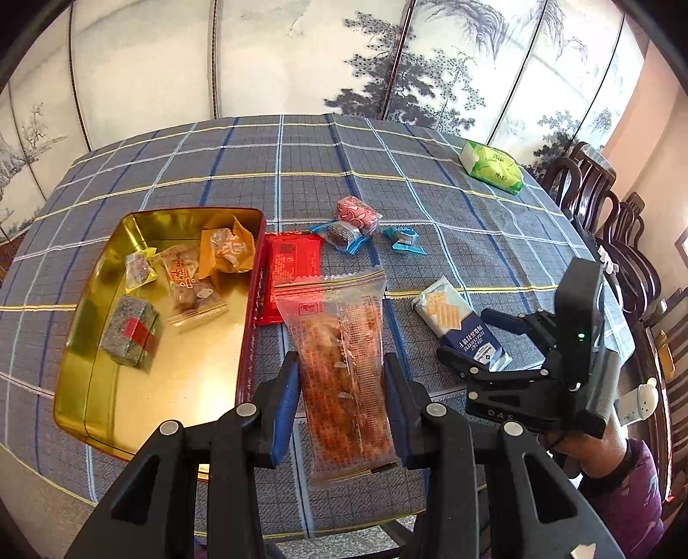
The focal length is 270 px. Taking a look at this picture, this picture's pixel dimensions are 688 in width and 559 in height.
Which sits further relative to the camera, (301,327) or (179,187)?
(179,187)

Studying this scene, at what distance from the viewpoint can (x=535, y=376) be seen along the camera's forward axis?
0.155 m

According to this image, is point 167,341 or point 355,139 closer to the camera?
point 167,341

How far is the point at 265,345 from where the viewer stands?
221mm

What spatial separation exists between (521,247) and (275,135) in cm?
49.7

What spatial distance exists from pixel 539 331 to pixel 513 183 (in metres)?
0.416

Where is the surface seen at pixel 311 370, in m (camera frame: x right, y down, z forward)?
(-0.013, 0.033, 0.111)

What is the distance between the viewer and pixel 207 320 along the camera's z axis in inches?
8.78

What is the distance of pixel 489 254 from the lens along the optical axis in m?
0.339

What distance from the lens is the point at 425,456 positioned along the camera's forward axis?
63 mm

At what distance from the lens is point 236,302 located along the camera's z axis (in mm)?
238

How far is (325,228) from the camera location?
0.939 ft

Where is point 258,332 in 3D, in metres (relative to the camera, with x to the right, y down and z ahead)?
(-0.075, 0.035, 0.227)

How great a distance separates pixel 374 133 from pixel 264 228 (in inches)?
16.62

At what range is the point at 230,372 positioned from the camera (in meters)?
0.202

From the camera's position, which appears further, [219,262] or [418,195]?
[418,195]

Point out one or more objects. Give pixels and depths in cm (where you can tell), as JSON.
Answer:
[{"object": "pink snack", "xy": [357, 213], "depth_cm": 28.9}, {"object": "red packet", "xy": [292, 275]}, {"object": "cracker pack", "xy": [462, 329], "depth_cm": 24.4}, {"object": "green bag", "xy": [492, 167], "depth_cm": 43.9}]

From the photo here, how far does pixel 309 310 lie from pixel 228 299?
15.2cm
